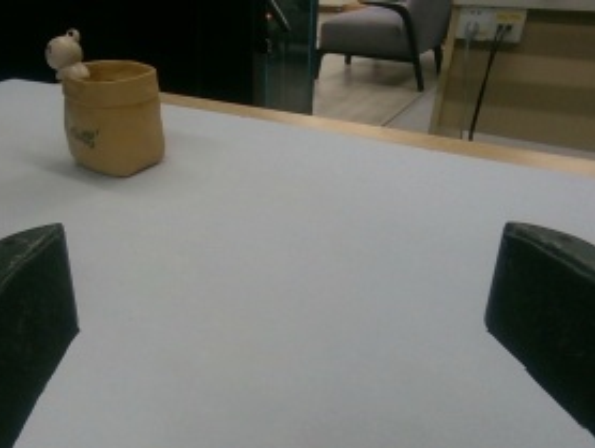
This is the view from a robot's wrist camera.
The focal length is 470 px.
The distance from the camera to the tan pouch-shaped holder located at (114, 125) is 35.9 cm.
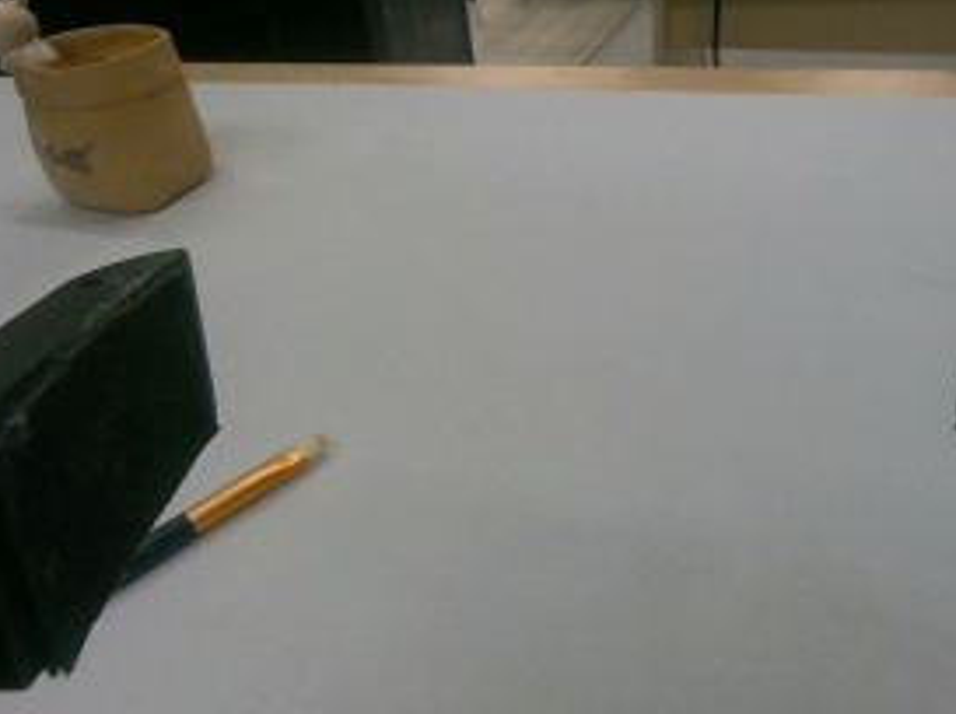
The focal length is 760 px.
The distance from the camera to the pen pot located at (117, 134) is 36.1 cm.
